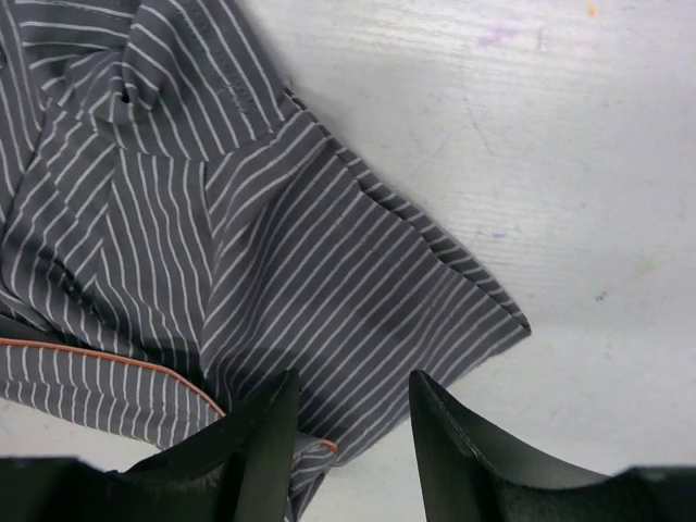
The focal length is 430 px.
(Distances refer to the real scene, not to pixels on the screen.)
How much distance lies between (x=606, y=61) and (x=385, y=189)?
3.42 inches

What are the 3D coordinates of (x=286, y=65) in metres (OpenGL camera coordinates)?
(-0.025, 0.072, -0.151)

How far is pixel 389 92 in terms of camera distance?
0.15 metres

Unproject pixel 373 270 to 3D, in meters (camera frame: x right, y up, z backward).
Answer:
(0.007, -0.001, -0.184)

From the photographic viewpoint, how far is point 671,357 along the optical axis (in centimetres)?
19.9

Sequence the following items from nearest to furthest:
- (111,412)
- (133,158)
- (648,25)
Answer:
(648,25), (133,158), (111,412)

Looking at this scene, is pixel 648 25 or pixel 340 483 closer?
pixel 648 25

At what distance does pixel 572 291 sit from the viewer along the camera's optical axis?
0.19 m

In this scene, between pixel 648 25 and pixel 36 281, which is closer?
pixel 648 25

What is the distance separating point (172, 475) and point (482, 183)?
143 millimetres

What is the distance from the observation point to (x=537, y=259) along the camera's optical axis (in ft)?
0.59

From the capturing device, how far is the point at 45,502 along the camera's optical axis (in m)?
0.03

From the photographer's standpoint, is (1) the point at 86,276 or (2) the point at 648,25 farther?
(1) the point at 86,276

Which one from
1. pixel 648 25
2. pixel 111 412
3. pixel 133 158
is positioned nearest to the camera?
pixel 648 25

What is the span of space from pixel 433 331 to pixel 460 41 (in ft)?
0.39

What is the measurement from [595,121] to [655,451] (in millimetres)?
188

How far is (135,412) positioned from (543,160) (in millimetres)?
227

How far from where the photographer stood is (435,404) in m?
0.10

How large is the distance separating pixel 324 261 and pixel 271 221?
0.03m

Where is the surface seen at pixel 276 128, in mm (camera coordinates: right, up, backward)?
(-30, 53, -162)

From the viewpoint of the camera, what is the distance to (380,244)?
0.587 ft

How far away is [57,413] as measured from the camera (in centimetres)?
23.1

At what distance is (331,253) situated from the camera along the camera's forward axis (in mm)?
183
